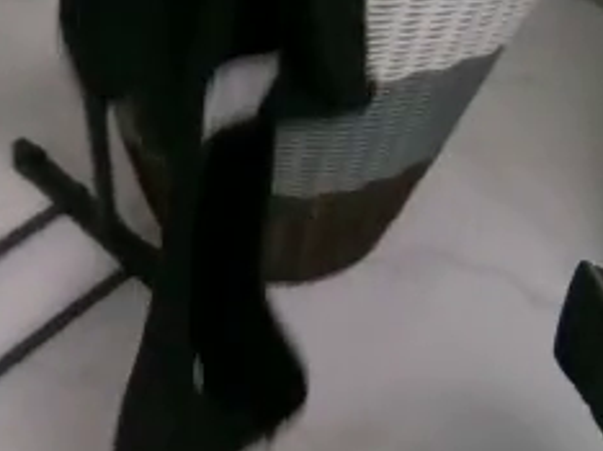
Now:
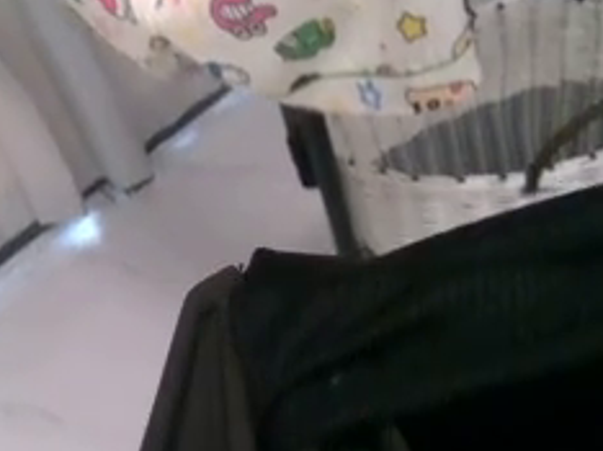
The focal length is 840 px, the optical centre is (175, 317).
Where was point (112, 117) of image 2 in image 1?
out of view
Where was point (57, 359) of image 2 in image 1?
out of view
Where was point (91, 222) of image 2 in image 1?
out of view
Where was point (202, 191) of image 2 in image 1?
out of view
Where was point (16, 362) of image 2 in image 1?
out of view
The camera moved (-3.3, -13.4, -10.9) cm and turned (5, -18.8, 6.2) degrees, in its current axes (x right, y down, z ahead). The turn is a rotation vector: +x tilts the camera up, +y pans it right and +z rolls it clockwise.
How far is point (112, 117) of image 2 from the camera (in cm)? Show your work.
Same point in image 1: out of view, so can't triangulate
Depth by eye: about 153.6 cm
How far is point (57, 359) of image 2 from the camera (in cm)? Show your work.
Same point in image 1: out of view, so can't triangulate
Depth by eye: about 144.9 cm
